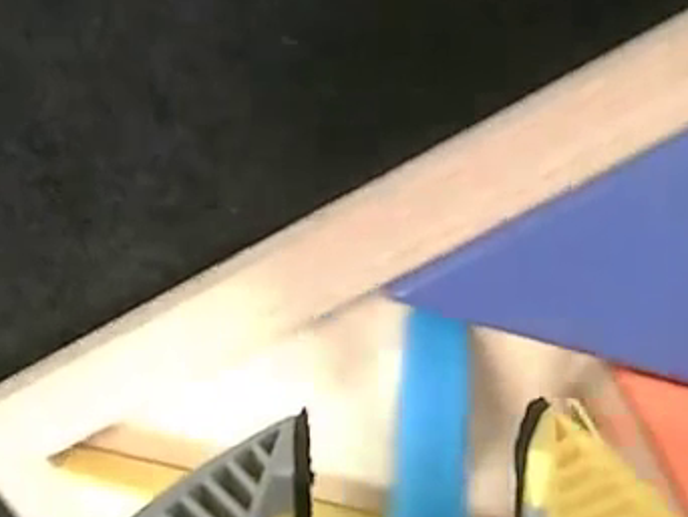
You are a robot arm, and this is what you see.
| the spot at pixel (552, 107) z distance from camera | 4.3 inches |
| distance camera to the spot at pixel (479, 57) | 4.6 inches |
| viewer distance to the spot at pixel (133, 121) | 4.7 inches |
